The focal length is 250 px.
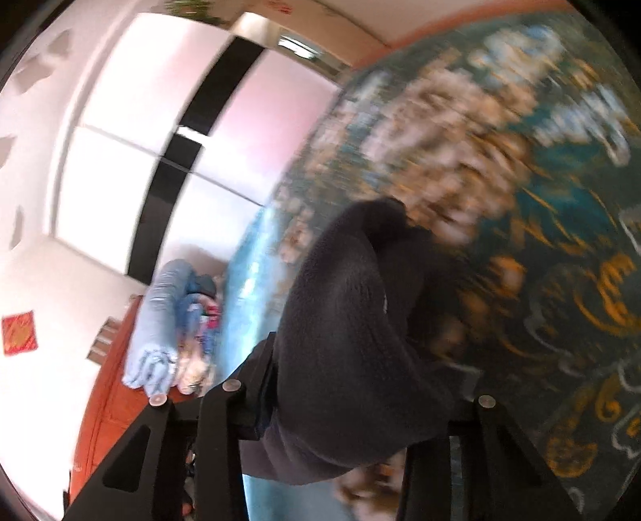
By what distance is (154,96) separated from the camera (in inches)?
45.90

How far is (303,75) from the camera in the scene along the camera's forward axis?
137.0cm

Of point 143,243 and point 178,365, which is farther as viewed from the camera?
point 143,243

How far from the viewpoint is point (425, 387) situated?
0.062 metres

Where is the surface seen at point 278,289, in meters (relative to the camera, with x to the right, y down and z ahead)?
(-0.107, 0.074, 0.628)

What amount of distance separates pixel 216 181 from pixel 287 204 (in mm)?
985

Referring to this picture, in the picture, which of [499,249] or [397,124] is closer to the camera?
[499,249]

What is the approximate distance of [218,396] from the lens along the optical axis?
6.5 cm

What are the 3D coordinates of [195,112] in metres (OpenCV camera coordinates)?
(-0.853, -1.034, 1.327)

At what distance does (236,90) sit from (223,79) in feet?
0.444

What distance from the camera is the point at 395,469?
0.153 m

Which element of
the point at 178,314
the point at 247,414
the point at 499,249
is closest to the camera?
the point at 247,414

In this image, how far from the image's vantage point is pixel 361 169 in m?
0.490

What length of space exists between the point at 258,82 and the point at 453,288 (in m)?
1.761

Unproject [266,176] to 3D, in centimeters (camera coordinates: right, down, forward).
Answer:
(-38.2, -60.3, 167.1)

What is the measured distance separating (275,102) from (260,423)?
1799mm

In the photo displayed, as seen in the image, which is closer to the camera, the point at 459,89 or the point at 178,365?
the point at 459,89

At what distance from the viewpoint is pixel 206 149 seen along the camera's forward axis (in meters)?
1.477

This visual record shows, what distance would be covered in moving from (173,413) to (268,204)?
4.353 feet

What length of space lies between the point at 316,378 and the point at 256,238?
1169 millimetres

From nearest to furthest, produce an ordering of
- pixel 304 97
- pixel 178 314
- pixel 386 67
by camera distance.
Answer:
pixel 386 67 → pixel 178 314 → pixel 304 97

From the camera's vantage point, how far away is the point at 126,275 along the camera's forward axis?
1713 mm

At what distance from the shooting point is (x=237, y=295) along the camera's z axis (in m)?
1.064
